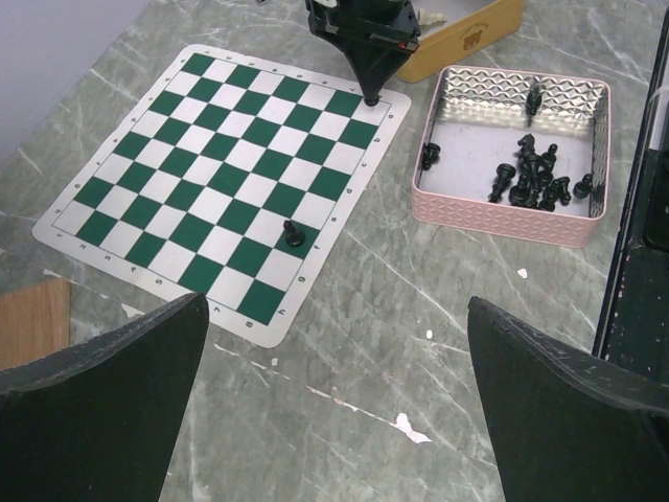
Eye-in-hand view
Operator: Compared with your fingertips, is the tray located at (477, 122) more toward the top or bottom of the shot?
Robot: top
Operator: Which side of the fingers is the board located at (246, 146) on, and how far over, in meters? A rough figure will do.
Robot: left 0.12 m
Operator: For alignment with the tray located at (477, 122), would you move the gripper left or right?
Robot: right
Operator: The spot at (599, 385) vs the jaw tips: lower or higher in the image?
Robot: lower
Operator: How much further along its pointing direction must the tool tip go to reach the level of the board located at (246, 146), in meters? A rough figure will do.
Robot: 0.35 m
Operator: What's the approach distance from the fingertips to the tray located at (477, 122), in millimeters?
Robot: 355 mm
